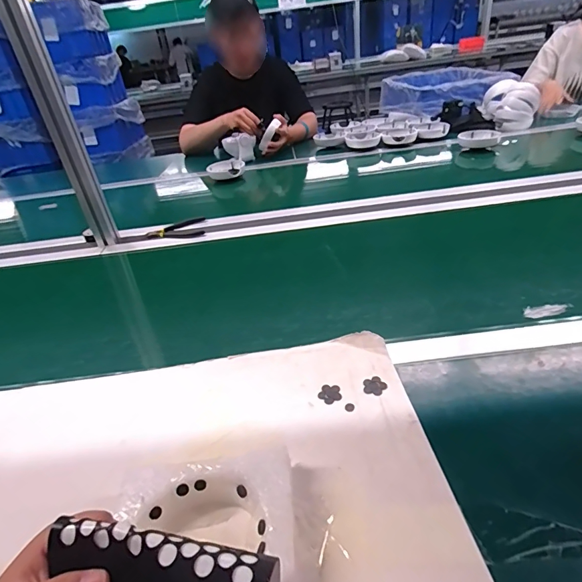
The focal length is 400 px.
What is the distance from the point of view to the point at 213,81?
161.5 cm

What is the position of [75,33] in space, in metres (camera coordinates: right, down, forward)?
(-1.238, -1.479, 2.272)

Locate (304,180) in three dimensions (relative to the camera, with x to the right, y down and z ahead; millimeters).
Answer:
(52, -439, 1569)

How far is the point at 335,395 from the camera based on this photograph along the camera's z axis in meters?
0.450

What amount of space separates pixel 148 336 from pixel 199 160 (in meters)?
0.876

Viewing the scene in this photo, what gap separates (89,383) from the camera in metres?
0.511

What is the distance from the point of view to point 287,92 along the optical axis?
1746 mm

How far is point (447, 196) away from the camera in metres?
0.916

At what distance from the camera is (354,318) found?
1.881 feet

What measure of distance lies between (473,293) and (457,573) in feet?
1.301

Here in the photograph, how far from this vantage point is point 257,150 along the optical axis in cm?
137.3

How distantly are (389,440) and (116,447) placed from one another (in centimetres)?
28.8

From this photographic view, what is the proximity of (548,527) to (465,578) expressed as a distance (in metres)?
0.084

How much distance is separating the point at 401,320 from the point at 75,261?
2.410 ft

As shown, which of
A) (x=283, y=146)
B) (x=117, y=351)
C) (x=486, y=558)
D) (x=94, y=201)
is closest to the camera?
(x=486, y=558)

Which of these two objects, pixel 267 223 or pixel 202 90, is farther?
pixel 202 90

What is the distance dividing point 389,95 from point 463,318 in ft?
5.673

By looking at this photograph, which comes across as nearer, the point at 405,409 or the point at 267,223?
the point at 405,409

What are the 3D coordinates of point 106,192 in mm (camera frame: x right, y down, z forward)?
(-1173, -624, 2522)

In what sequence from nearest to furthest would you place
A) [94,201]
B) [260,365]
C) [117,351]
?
[260,365] → [94,201] → [117,351]

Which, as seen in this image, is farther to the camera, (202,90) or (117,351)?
(202,90)

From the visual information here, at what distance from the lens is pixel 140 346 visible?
3.372 feet

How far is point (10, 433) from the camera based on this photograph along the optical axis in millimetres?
451
